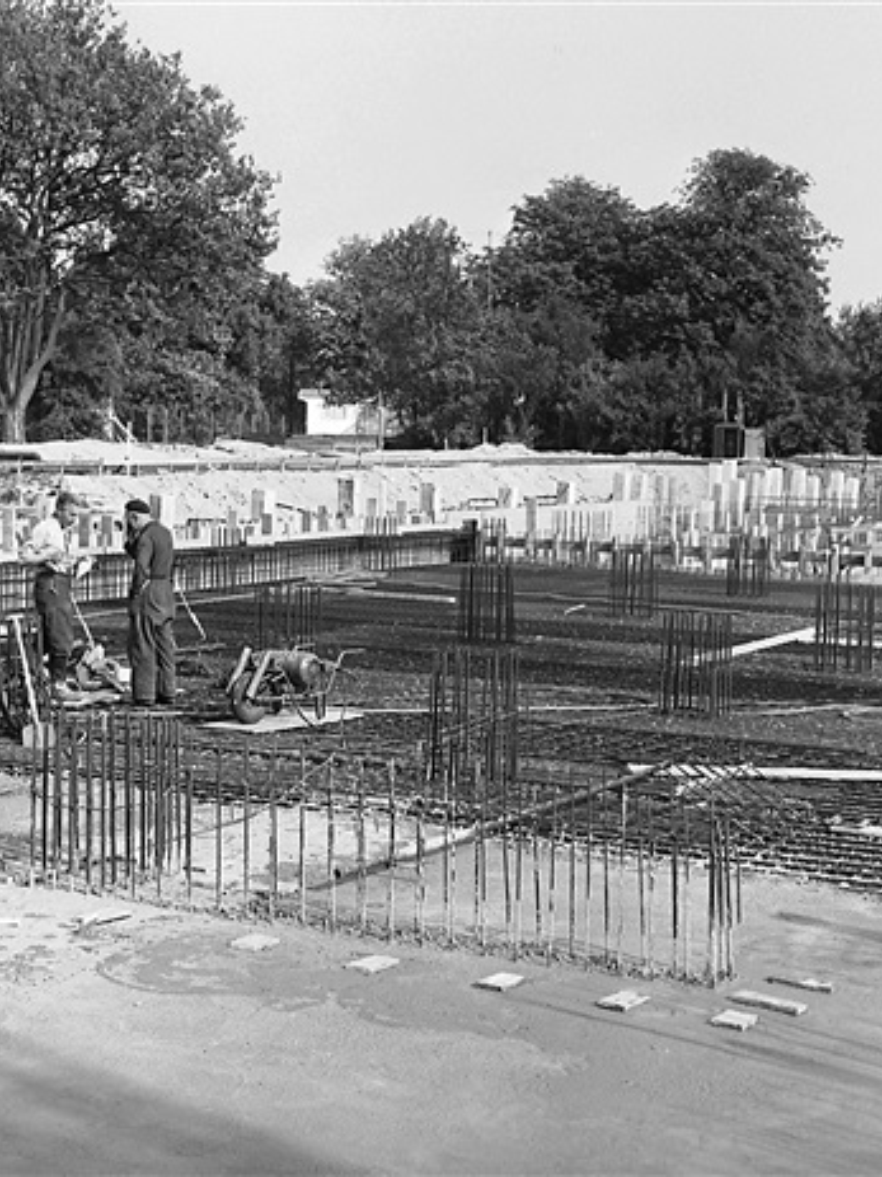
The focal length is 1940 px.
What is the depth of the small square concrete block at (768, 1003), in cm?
694.3
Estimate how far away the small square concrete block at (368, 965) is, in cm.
748.4
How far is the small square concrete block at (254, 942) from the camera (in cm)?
776.6
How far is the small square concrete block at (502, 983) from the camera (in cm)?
722.9
